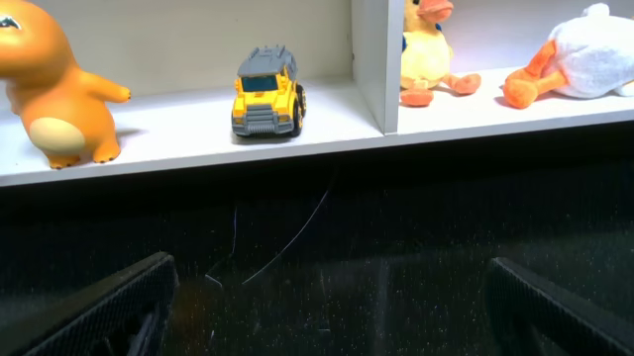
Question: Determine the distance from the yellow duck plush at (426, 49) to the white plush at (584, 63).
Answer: The distance is about 14.1 cm.

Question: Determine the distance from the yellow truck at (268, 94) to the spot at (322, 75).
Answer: The distance is about 19.9 cm.

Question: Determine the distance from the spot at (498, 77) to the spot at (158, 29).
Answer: The distance is about 43.7 cm.

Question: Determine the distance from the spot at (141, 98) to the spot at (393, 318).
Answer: The distance is about 42.6 cm.

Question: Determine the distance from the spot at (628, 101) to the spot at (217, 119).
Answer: The distance is about 41.3 cm.

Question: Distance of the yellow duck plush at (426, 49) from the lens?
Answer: Around 34.1 cm.

